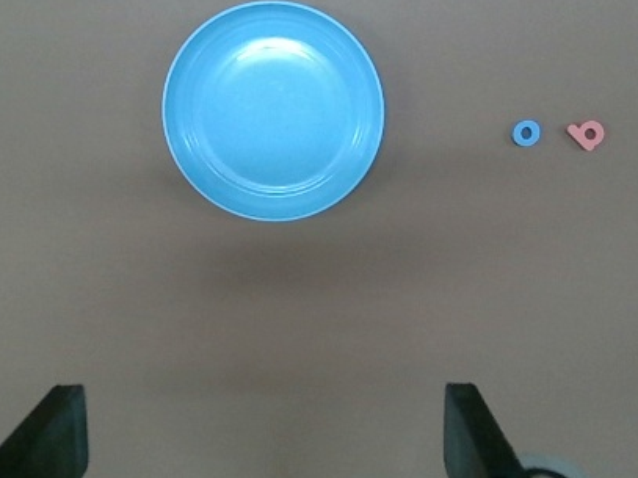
I need the approach-axis distance from the fingertips to the blue plate at x=271, y=101. About 40.2 centimeters.
From the wrist camera's point of view, how high or low is the blue plate at x=271, y=101 relative to the gripper's aim? Jog 8.7 centimeters up.
